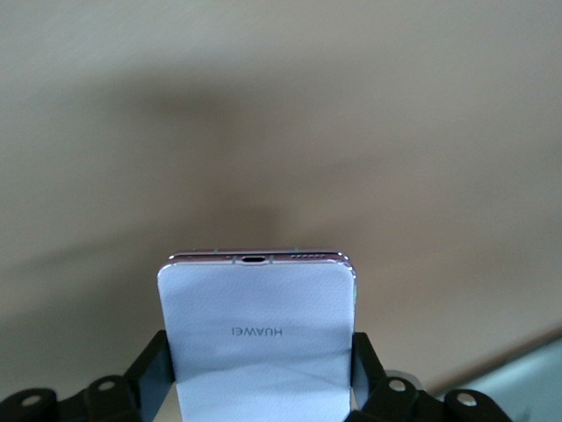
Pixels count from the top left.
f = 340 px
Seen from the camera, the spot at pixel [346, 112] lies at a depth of 21.6 cm.
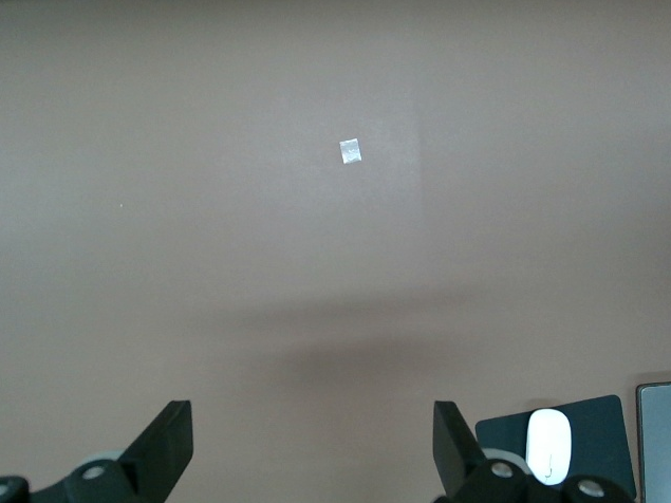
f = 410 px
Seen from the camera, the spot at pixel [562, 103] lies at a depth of 53.7 cm.
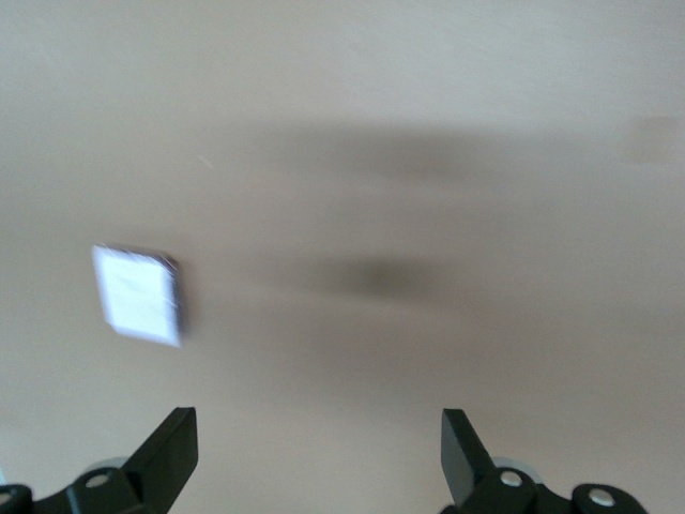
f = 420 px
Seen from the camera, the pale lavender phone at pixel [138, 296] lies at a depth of 39.8 cm.
